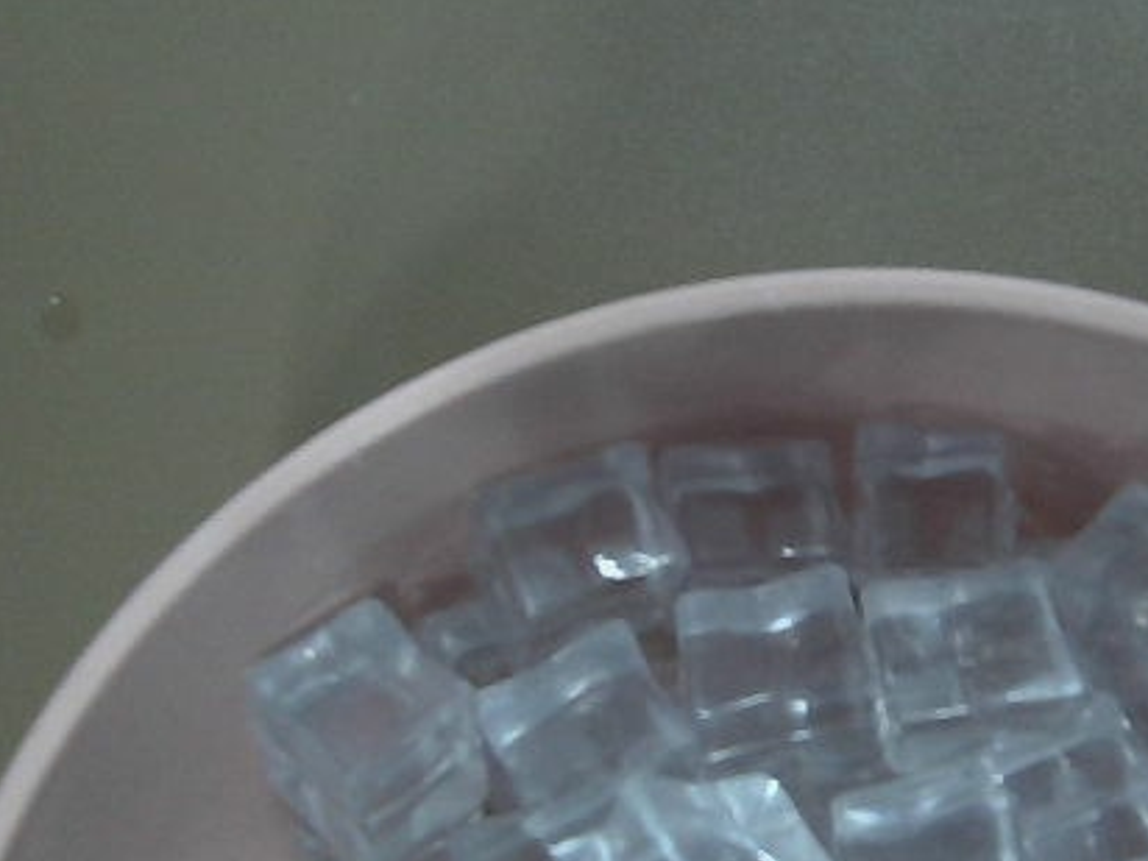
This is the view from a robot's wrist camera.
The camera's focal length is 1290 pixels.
### How far away from the viewer does the ice at pixel x=360, y=720 sit? Answer in a sentence.
It's roughly 162 mm from the lens.

### will need to grip the ice at pixel x=360, y=720, how wide is it
Tell me briefly.
The ice at pixel x=360, y=720: about 27 mm.

